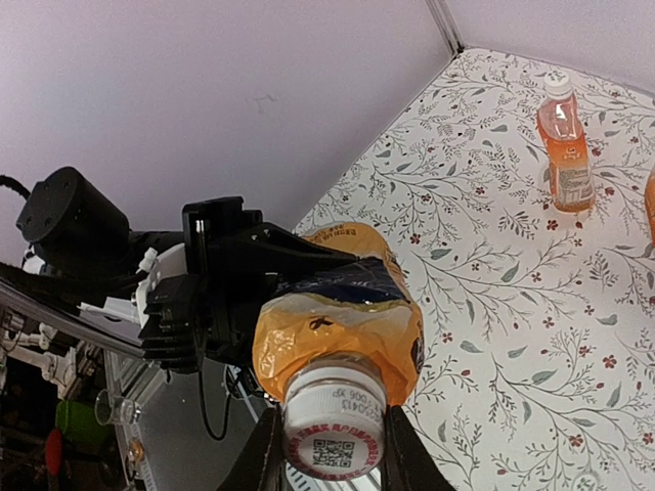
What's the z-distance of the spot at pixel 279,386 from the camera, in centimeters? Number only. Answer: 10.8
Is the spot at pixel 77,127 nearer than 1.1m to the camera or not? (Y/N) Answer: Y
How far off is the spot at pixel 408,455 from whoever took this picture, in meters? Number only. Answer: 0.066
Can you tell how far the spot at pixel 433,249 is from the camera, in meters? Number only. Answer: 0.498
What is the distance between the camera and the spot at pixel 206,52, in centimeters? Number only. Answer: 49.0
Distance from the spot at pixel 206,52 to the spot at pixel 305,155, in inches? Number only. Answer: 11.2
